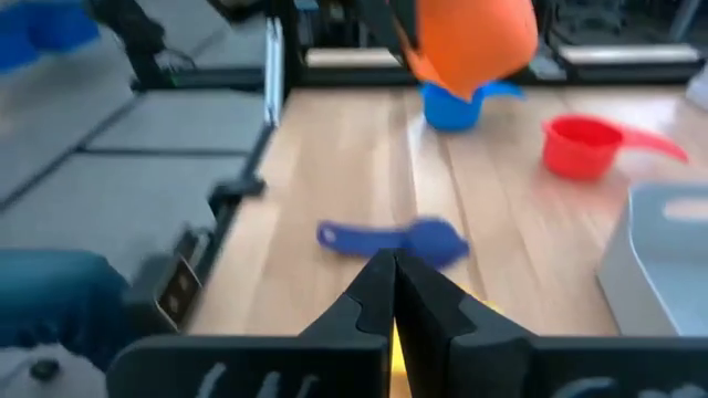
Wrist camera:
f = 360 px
Work out how far the gripper fingertips are from the red measuring cup.
A. 2 inches B. 4 inches C. 8 inches D. 15 inches
Answer: D. 15 inches
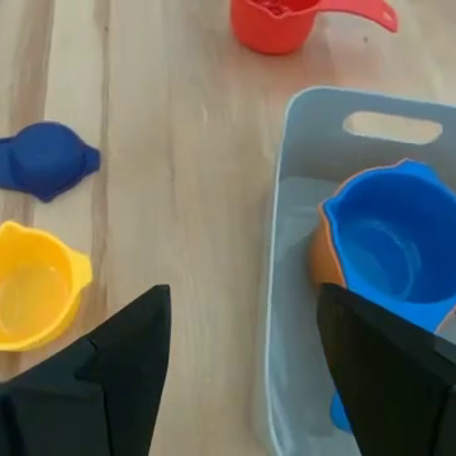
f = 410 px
Work out how far the gripper fingertips are from the blue measuring cup seen at (397, 246).
A. 7 inches B. 3 inches C. 15 inches
Answer: A. 7 inches
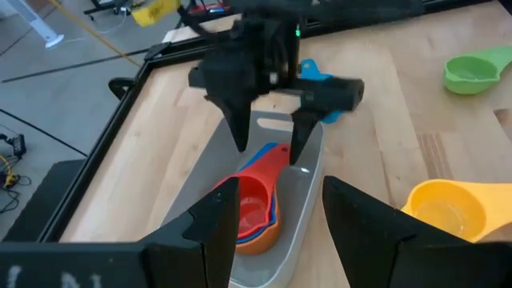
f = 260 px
Work out how far the gripper fingertips are from the yellow measuring cup seen at (465, 207).
A. 10 inches B. 20 inches C. 41 inches
Answer: A. 10 inches
